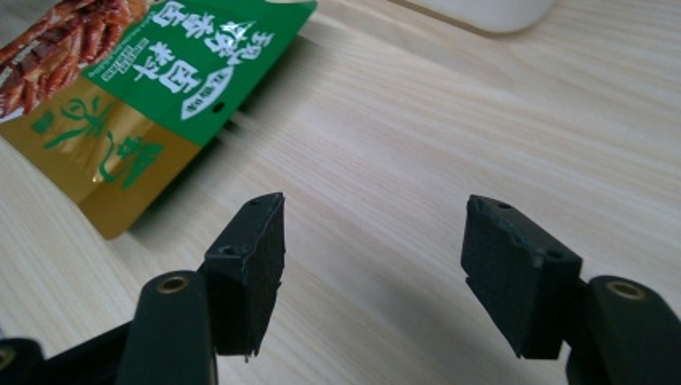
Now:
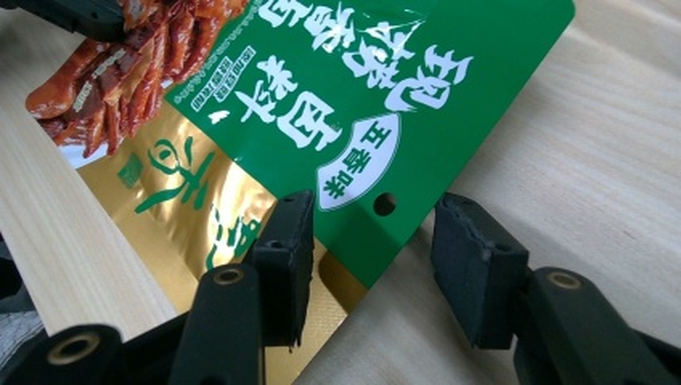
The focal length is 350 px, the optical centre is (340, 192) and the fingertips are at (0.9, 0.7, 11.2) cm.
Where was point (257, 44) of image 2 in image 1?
[150, 36]
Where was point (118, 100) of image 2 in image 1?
[37, 77]
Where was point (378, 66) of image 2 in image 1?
[226, 45]
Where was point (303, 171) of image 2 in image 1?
[174, 104]
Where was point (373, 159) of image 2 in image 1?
[216, 89]
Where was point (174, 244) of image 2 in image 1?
[75, 162]
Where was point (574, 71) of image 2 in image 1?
[338, 42]
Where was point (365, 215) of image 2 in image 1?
[207, 115]
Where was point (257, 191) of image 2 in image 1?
[142, 119]
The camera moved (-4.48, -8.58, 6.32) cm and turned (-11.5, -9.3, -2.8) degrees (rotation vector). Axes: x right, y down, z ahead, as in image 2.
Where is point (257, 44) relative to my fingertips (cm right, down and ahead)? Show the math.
Same point in image 1: (150, 36)
Lens distortion: small
Corrected for the turn = (150, 36) rotated by (11.5, 9.3, 2.8) degrees = (211, -50)
Shift in y = -50 − 44 = -94 px
Pixels from centre = -50 − 192 = -242 px
Depth = (focal length × move down − pixels from centre × move ahead) ÷ shift = (350 × (-8.58) − (-242) × 6.32) ÷ (-94) = (-3003 − (-1529.44)) ÷ (-94) = -1473.56 ÷ (-94) = 15.7 cm
Right of the camera = (x − centre x) × depth ÷ focal length = (257 − 340) × 15.7 ÷ 350 = -3.7 cm
Down from the camera = (y − centre y) × depth ÷ focal length = (44 − 192) × 15.7 ÷ 350 = -6.6 cm
From the fingertips = (right, down, depth) − fingertips = (-3.7, -6.6, 15.7) − (0.9, 0.7, 11.2) = (-4.6, -7.3, 4.5) cm
Between the fingers? no
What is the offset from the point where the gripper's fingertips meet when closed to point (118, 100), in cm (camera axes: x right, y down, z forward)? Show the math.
Same point in image 1: (37, 77)
Lens distortion: small
Corrected for the turn = (37, 77) rotated by (11.5, 9.3, 2.8) degrees = (111, -1)
Shift in y = -1 − 100 = -101 px
Pixels from centre = -1 − 192 = -193 px
Depth = (focal length × move down − pixels from centre × move ahead) ÷ shift = (350 × (-8.58) − (-193) × 6.32) ÷ (-101) = (-3003 − (-1219.76)) ÷ (-101) = -1783.24 ÷ (-101) = 17.7 cm
Right of the camera ≈ -11.4 cm
Down from the camera ≈ -4.7 cm
From the fingertips = (right, down, depth) − fingertips = (-11.4, -4.7, 17.7) − (0.9, 0.7, 11.2) = (-12.3, -5.4, 6.5) cm
Between the fingers? no
